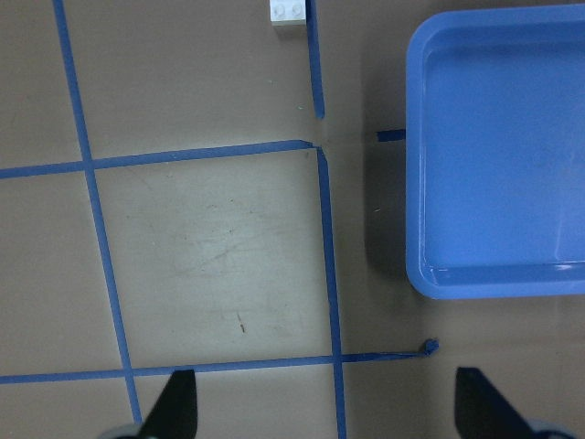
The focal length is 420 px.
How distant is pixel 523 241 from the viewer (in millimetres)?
437

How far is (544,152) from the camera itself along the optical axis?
41.6 cm

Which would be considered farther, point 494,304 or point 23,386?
point 23,386

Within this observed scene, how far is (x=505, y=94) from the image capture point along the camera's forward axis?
405 mm

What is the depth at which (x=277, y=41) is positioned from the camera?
1.327ft

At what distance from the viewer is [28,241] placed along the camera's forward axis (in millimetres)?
457

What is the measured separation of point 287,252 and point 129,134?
202 millimetres

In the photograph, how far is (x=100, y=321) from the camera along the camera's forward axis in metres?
0.475

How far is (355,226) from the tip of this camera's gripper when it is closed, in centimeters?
28.9

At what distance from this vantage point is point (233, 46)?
40.7 cm

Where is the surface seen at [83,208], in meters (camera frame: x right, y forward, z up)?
(-0.225, 0.447, 0.010)

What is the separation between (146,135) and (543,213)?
1.347 ft

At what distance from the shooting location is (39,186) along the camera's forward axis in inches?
17.45

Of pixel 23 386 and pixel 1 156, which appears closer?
pixel 1 156

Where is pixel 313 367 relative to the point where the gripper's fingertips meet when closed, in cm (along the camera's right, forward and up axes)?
(0.7, 31.7, -10.9)

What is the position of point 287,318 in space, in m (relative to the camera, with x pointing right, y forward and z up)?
(-0.010, 0.466, -0.110)

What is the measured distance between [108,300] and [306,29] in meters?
0.354

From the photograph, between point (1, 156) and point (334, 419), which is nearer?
point (1, 156)

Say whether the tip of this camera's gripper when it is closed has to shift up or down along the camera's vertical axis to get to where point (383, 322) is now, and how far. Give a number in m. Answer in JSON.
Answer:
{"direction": "down", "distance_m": 0.055}

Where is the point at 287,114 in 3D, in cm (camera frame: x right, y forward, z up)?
(-0.9, 41.9, 10.3)

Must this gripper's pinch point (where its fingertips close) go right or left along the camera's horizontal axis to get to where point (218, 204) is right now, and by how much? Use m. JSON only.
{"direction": "left", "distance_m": 0.094}

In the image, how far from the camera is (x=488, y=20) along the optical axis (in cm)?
36.8

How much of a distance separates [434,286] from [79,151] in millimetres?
384

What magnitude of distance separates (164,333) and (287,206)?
0.201m

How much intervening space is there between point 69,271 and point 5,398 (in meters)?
0.189
